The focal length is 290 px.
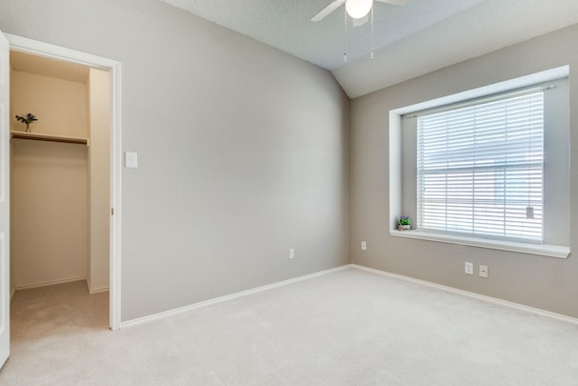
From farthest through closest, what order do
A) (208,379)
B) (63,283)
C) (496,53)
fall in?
(63,283) → (496,53) → (208,379)

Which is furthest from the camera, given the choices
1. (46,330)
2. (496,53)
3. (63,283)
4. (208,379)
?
(63,283)

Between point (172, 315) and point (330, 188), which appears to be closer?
point (172, 315)

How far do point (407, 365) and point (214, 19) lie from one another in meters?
3.27

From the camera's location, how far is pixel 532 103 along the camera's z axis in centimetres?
289

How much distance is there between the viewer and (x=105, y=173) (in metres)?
3.32

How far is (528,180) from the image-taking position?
291 cm

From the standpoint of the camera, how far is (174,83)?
8.58 feet

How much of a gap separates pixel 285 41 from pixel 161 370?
3185 mm

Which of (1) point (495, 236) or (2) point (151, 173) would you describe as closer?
(2) point (151, 173)

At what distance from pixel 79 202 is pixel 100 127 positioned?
112 centimetres

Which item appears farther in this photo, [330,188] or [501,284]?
[330,188]

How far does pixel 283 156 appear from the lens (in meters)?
3.46

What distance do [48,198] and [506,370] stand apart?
15.4 ft

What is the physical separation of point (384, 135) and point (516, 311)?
2.35 m

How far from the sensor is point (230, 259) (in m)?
3.01

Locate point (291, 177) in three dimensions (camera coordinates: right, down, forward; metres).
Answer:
(0.03, -0.19, 3.55)

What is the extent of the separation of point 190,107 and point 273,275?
2.03 metres

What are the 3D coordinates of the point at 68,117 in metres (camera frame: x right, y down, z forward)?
(-2.80, -0.96, 3.66)

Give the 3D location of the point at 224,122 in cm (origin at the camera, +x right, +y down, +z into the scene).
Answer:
(-66, -72, 293)

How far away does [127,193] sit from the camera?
2.37 meters

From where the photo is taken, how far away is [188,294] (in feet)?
8.89

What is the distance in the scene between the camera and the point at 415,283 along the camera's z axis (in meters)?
3.47
